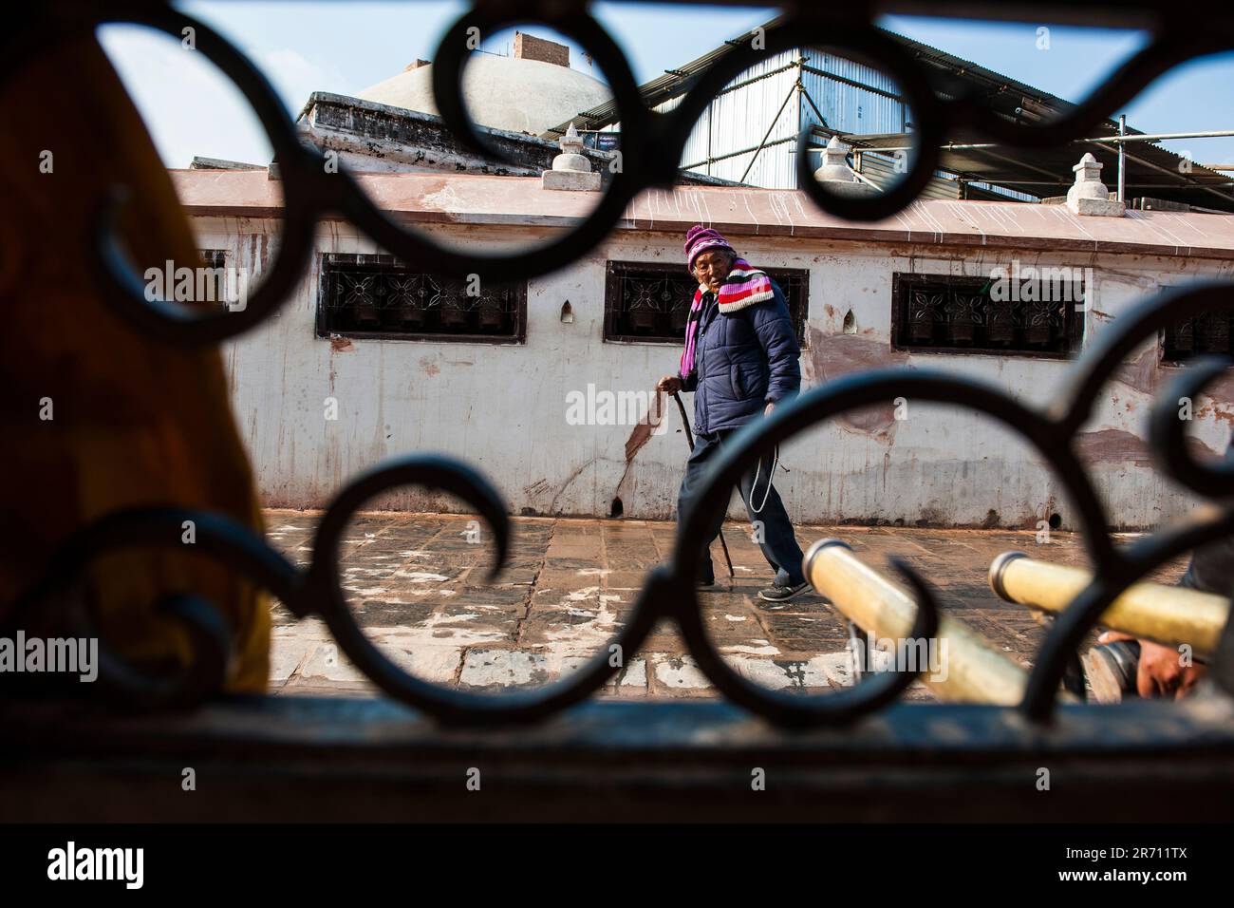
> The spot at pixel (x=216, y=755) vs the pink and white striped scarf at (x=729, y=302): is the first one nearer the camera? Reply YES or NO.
YES
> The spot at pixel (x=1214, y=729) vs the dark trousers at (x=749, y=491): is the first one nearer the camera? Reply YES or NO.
YES
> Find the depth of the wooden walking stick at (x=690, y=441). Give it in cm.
Close to 475.0 cm.
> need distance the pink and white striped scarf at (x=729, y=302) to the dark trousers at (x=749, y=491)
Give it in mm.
About 817 mm.
